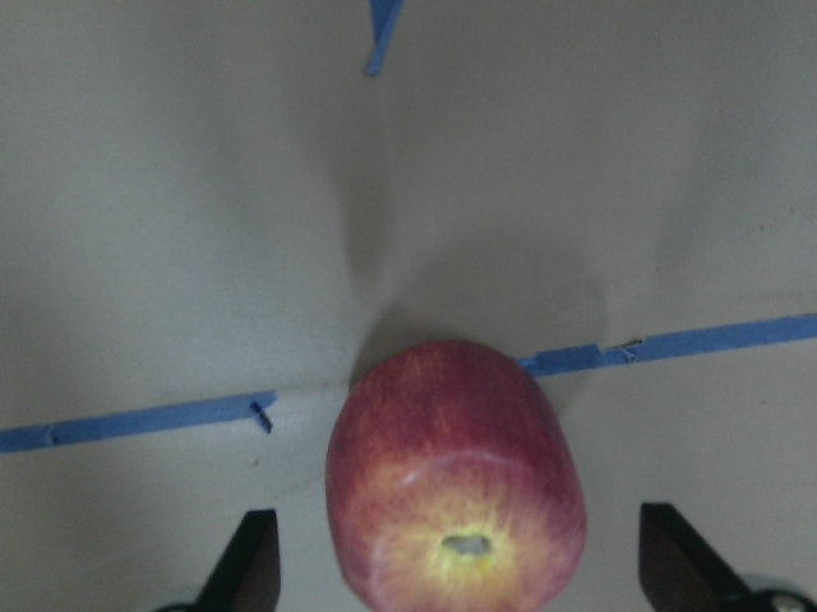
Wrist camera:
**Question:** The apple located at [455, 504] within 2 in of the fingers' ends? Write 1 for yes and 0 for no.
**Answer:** 1

